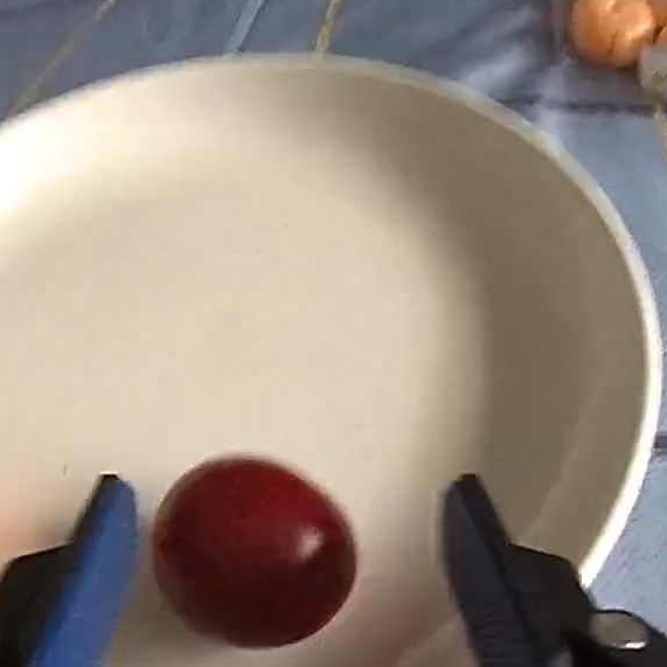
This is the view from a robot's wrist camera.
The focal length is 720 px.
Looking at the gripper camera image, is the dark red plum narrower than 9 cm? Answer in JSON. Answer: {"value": true}
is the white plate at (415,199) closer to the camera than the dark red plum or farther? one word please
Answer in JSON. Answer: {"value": "farther"}
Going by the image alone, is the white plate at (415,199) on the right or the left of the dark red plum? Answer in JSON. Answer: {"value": "right"}
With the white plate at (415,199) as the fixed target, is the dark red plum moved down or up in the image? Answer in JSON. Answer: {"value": "up"}
